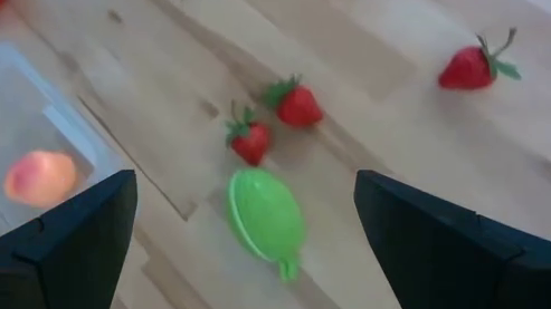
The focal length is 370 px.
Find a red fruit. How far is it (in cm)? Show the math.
Position in the image: (473, 68)
Edges: (474, 45), (484, 86)
Size in pixels = √((484 − 474)² + (86 − 45)²) = 42 px
True size ≈ 2.9 cm
Distance = focal length × true size ÷ size in pixels = 370 × 2.9 ÷ 42 = 25.5 cm
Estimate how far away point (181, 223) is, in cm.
30.7
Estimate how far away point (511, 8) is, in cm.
27.1
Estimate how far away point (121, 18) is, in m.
0.36
